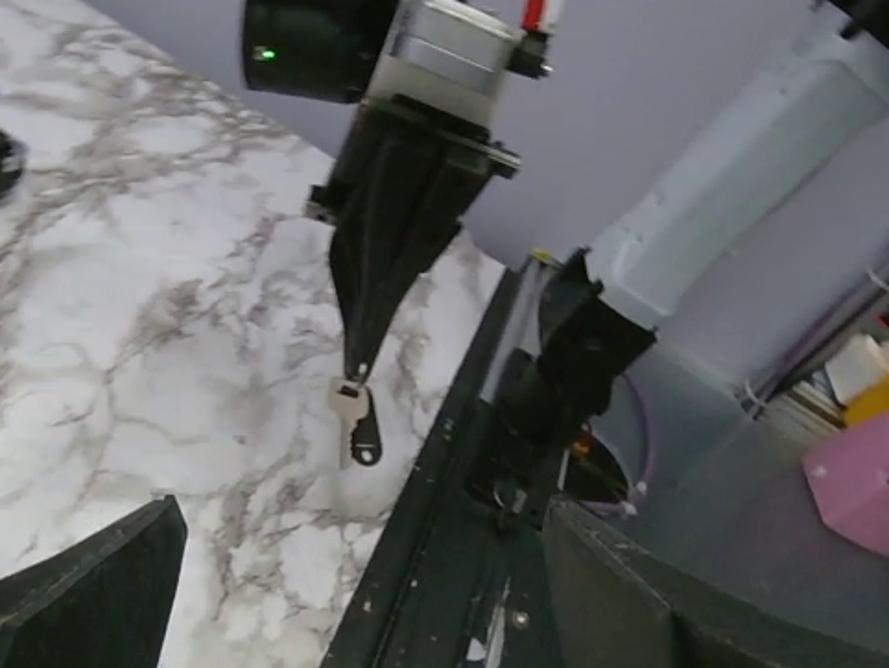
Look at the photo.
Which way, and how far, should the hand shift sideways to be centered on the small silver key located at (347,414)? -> For the small silver key located at (347,414): 0.018m to the left.
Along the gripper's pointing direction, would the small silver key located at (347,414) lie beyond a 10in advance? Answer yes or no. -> No.
